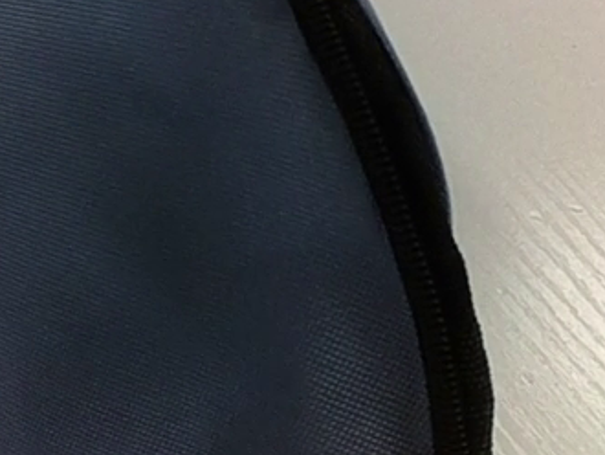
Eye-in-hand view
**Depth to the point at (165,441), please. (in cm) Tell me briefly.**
The range from the camera to the point at (165,441) is 12.4 cm.

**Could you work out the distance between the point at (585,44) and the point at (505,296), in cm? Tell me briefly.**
Straight-line distance, the point at (585,44) to the point at (505,296): 7.9 cm.

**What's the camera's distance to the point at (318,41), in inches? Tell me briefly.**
The point at (318,41) sits 4.1 in from the camera.

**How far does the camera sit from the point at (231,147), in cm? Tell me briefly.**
In camera coordinates, the point at (231,147) has a depth of 11.4 cm.

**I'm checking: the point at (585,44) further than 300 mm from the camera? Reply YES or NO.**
NO

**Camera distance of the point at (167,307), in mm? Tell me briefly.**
From the lens, the point at (167,307) is about 122 mm away.

